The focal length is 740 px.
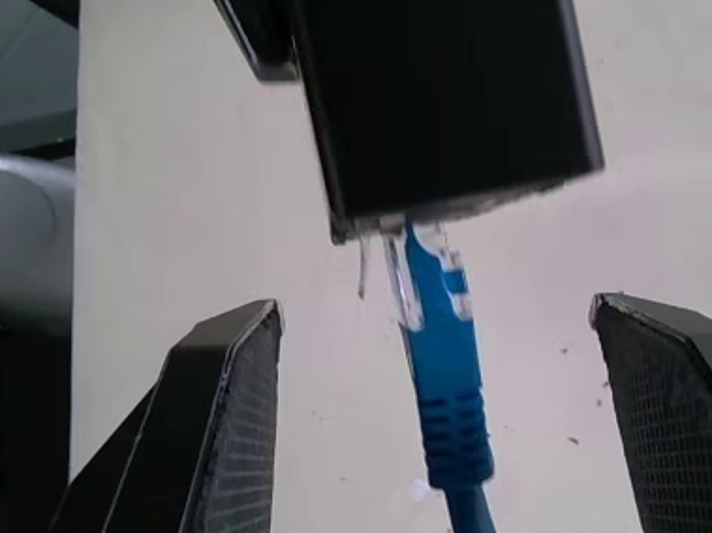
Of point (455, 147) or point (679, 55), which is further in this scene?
point (679, 55)

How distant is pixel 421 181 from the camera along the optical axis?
0.065 m

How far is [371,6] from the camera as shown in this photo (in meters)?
0.066

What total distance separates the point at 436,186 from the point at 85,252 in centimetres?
17.3

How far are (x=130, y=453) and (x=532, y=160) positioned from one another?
0.146 ft

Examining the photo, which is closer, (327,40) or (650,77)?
(327,40)

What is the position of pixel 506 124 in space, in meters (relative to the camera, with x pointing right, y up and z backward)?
(0.013, 0.013, -0.065)

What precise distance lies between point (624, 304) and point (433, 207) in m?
0.038

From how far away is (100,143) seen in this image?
0.717 ft

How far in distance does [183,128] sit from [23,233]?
0.181 m

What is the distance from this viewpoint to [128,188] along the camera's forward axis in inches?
8.42

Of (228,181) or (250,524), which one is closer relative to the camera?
(250,524)

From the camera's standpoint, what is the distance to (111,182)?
0.216m

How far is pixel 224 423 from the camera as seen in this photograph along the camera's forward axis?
71 millimetres

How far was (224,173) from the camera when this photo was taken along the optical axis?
0.680 feet

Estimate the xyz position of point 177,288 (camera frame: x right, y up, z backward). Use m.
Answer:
(-0.049, -0.006, -0.206)

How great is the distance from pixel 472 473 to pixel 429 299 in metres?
0.020

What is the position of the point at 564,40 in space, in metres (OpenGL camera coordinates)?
(0.018, 0.020, -0.065)

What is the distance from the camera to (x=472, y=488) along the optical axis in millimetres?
84

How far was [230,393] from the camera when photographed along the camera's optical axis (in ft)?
0.243
